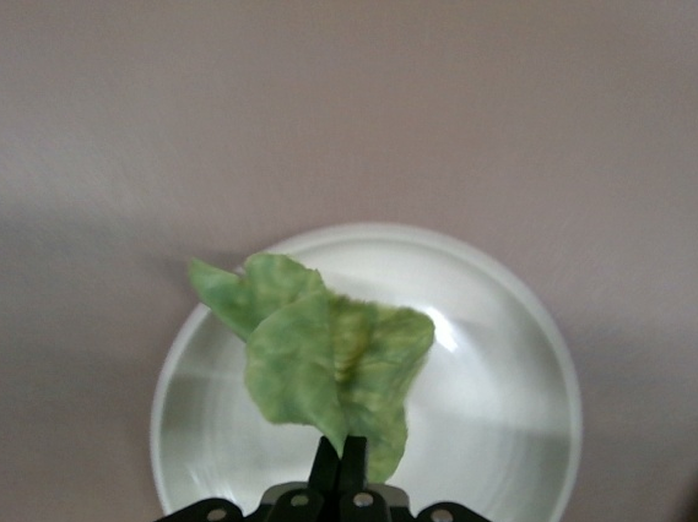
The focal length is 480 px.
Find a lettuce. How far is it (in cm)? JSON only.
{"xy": [335, 360], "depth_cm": 19.7}
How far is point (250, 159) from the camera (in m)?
0.23
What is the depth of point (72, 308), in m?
0.23
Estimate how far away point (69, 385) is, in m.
0.23
